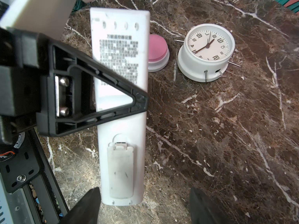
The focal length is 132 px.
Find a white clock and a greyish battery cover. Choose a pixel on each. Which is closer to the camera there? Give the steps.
White clock: pixel (208, 46), depth ~ 27.9 cm
Greyish battery cover: pixel (120, 172), depth ~ 13.1 cm
Depths: 13.1 < 27.9
Closer to the camera: greyish battery cover
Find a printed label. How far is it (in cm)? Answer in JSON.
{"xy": [117, 52], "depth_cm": 10.9}
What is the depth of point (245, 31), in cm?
34.4
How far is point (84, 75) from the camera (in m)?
0.115
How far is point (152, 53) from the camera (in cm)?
29.9
